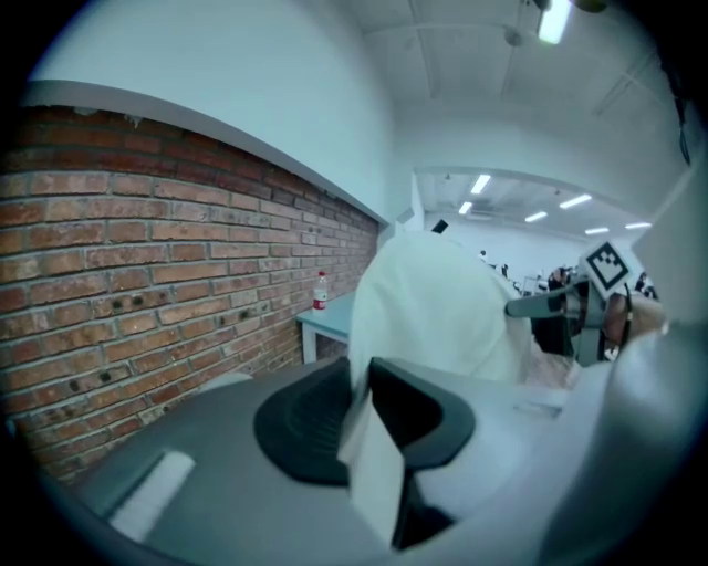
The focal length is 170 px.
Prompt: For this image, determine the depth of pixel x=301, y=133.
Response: 497 millimeters.

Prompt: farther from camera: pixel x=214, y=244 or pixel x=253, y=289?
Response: Pixel x=253, y=289.

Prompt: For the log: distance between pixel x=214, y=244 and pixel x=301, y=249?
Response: 417 millimeters.

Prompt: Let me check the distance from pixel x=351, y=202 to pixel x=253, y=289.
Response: 814 millimeters.

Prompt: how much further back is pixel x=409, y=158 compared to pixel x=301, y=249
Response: 827 millimeters.

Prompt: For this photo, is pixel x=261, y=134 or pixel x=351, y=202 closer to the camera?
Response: Pixel x=261, y=134.

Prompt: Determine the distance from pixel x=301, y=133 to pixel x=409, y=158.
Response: 1635 millimeters.

